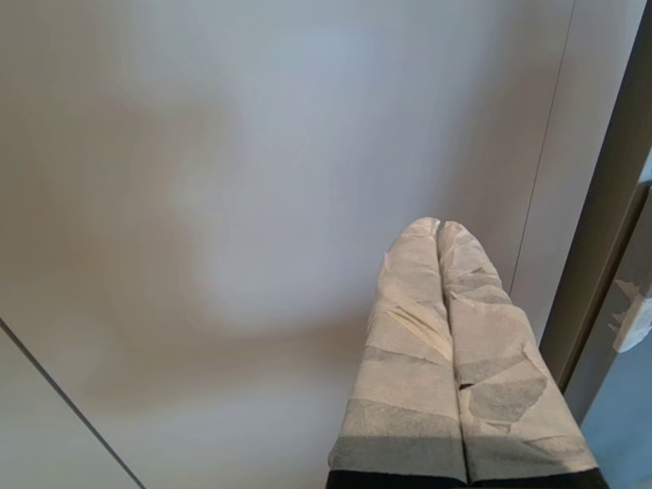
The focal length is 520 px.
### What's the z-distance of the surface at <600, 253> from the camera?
55.0 cm

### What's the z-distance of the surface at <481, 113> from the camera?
40.2 cm

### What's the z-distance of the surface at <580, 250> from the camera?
57.8 cm

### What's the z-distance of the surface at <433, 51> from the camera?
35.7 cm

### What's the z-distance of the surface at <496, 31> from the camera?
35.9 cm

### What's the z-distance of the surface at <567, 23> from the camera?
36.9 cm

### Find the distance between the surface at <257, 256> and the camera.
43.8 cm

